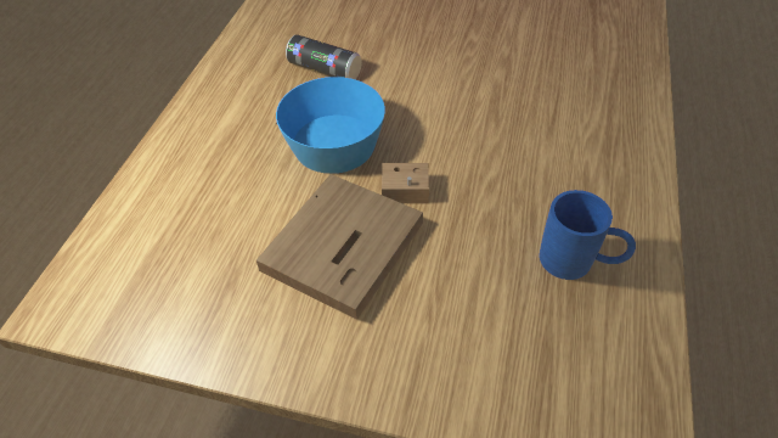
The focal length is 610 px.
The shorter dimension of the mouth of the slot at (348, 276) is 13 mm.
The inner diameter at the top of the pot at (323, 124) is 166 mm.
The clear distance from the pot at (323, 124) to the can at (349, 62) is 69 mm.
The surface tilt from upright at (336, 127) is 90 deg.
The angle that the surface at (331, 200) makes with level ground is 0 deg.
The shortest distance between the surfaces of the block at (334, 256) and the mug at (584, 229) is 168 mm.
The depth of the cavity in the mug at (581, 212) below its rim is 96 mm.
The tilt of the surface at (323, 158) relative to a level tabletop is 76 deg.
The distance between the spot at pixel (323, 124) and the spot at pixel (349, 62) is 128 mm.
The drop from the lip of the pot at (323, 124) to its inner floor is 66 mm.
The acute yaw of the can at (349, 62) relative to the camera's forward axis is 61 deg.
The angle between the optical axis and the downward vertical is 40 deg.
